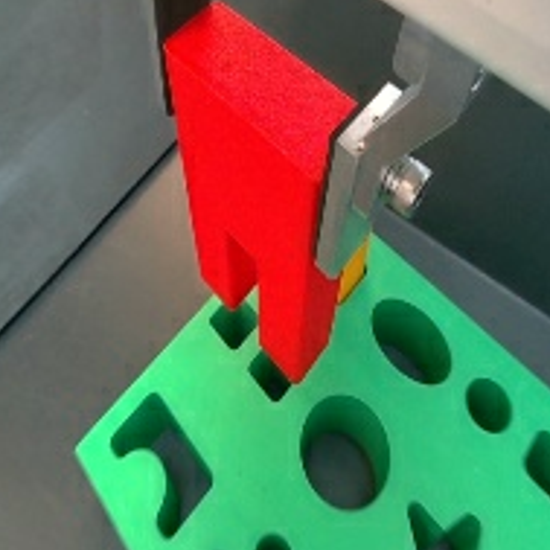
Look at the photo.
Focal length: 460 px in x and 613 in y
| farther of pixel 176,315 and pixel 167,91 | pixel 176,315 |
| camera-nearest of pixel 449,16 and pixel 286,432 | pixel 449,16 |
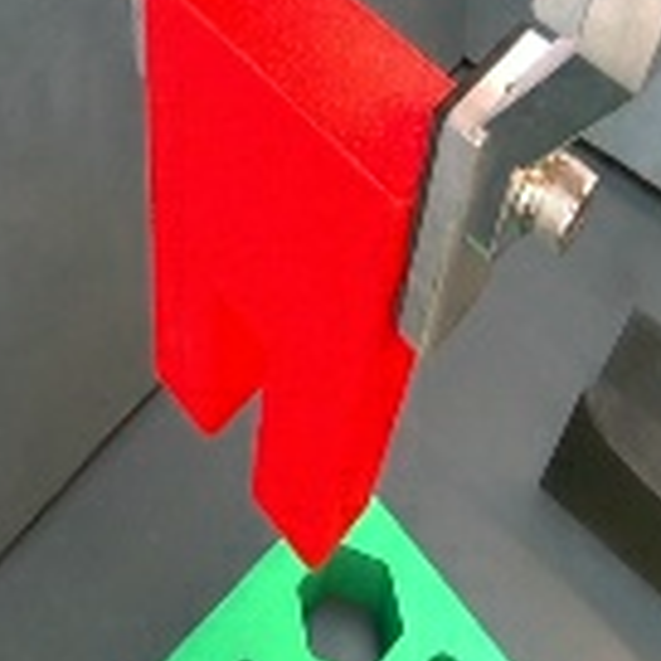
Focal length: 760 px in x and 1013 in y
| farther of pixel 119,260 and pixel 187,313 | pixel 119,260 |
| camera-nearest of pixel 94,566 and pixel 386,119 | pixel 386,119 |
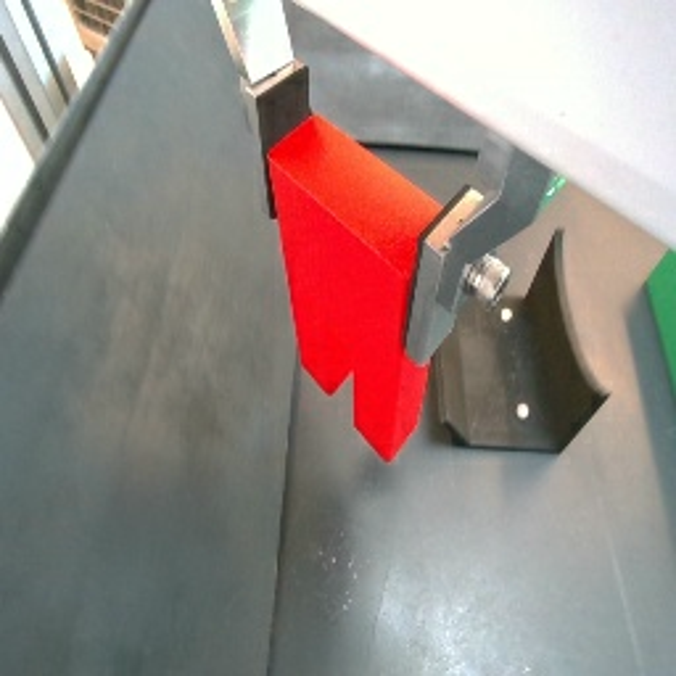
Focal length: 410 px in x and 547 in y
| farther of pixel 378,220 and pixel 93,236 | pixel 93,236 |
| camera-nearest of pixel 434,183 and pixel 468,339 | pixel 468,339 |
